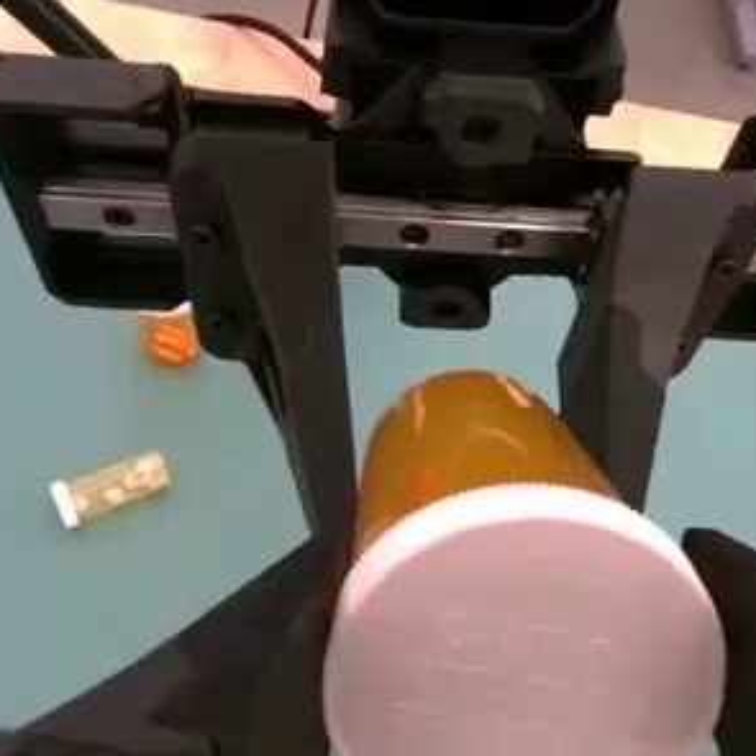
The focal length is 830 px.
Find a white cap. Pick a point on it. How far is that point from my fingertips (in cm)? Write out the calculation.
Where the fingertips would meet: at (509, 563), depth ≈ 10.9 cm
White cap: at (524, 665), depth ≈ 8.6 cm
Ahead = object depth − fingertip depth = 8.6 − 10.9 = -2.3 cm
Right of the fingertips ≈ -0.1 cm
Down from the fingertips ≈ 0.7 cm
Straight-line distance = √(ahead² + right² + down²) = √((-2.3)² + (-0.1)² + 0.7²) = 2.4 cm
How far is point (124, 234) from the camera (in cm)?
18.0
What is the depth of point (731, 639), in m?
0.088
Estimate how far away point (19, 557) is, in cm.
45.8
